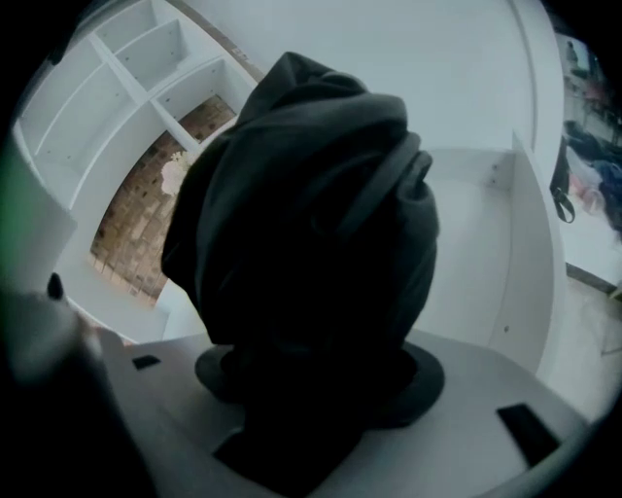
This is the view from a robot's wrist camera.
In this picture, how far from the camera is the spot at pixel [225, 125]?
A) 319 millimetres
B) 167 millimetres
A) 319 millimetres

